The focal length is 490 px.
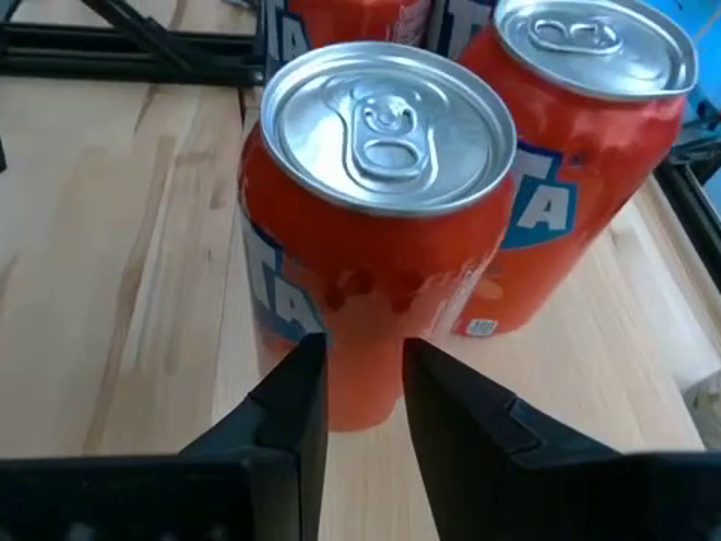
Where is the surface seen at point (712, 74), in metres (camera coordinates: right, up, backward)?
(1.643, 0.918, -2.361)

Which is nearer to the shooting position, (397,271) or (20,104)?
(397,271)

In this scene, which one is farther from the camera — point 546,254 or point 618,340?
point 618,340

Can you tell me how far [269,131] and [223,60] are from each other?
498 millimetres

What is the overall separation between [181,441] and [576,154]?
0.954 ft

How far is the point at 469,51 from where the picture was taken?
14.5 cm

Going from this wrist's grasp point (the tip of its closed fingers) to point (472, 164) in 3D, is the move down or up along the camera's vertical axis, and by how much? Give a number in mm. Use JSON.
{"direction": "up", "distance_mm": 40}

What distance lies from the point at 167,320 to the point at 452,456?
32.7cm

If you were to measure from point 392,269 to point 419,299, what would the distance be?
1.2cm

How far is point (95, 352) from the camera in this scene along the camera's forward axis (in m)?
0.34

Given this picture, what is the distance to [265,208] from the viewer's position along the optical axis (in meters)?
0.10

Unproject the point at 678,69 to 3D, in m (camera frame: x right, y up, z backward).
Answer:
(0.082, 0.052, -0.131)

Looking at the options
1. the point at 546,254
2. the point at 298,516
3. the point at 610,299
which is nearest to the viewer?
the point at 298,516

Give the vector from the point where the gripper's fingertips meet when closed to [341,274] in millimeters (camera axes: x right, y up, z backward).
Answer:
(-8, 18, 11)

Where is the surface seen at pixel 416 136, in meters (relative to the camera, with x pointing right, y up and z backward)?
(0.011, 0.027, -0.100)

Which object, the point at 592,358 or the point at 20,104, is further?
the point at 20,104

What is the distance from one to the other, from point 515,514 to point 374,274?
0.165 feet

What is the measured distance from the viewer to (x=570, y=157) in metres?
0.13

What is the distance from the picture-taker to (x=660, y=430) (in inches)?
8.01

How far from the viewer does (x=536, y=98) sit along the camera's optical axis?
0.425 feet

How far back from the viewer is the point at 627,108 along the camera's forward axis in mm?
126

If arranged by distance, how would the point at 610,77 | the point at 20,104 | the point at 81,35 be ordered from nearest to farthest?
the point at 610,77
the point at 20,104
the point at 81,35

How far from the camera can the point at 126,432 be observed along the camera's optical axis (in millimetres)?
312

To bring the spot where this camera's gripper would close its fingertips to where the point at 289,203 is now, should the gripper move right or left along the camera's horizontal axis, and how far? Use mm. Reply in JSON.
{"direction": "left", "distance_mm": 18}

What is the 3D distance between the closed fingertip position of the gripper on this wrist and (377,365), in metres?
0.02

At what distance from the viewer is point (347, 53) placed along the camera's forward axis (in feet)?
0.36

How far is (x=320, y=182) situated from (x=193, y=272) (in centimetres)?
32.7
